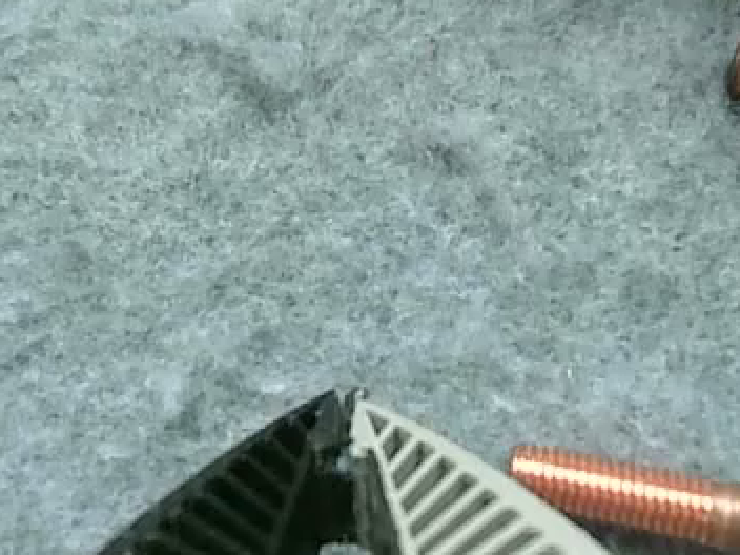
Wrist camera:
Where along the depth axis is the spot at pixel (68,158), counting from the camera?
approx. 0.149 metres
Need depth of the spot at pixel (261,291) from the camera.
approx. 0.142 metres
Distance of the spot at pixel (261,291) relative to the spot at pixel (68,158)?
approx. 0.037 metres
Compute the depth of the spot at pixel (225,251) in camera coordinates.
approx. 0.144 metres
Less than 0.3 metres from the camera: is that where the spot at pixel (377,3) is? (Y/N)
Y
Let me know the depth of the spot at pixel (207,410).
approx. 0.141 metres
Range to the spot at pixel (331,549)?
approx. 0.136 metres
